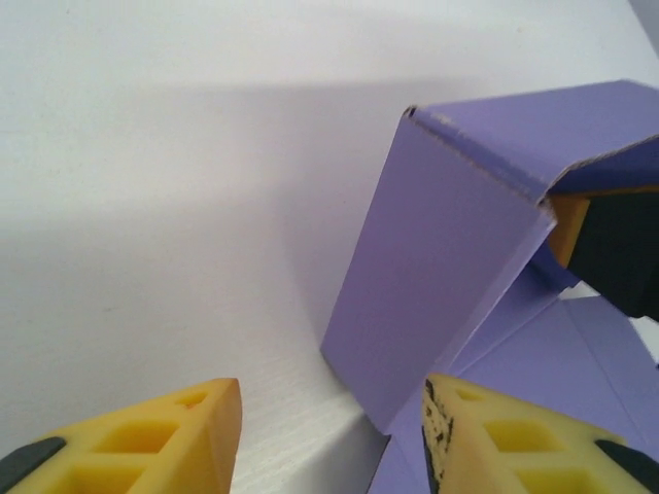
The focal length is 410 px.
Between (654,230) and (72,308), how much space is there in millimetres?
220

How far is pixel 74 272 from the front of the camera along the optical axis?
0.127 m

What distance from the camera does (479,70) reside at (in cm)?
28.7

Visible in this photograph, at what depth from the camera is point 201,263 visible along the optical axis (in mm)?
148

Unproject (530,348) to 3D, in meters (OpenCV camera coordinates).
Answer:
(0.109, 0.054, 0.214)

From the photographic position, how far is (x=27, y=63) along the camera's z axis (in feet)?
0.457

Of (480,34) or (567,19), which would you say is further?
(567,19)

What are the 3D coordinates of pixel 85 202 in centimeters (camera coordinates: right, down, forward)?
(-8.1, -1.5, 13.5)

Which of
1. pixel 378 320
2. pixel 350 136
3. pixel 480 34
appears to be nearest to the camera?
pixel 378 320

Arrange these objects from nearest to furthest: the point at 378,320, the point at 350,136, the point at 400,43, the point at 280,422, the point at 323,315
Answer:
1. the point at 378,320
2. the point at 280,422
3. the point at 323,315
4. the point at 350,136
5. the point at 400,43

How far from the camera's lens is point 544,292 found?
0.762 feet

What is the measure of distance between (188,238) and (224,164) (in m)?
0.036

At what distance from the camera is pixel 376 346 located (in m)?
0.126

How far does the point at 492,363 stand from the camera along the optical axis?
19.7 cm

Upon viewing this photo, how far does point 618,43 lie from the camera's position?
0.457 metres

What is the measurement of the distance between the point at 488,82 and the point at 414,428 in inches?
9.55

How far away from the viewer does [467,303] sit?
0.092 metres

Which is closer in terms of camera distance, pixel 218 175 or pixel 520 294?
pixel 218 175

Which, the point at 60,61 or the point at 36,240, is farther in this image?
the point at 60,61

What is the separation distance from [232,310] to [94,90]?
3.79 inches

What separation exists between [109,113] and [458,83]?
216mm

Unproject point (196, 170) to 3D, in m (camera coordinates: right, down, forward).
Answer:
(-0.051, -0.030, 0.158)

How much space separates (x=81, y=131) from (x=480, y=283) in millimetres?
140
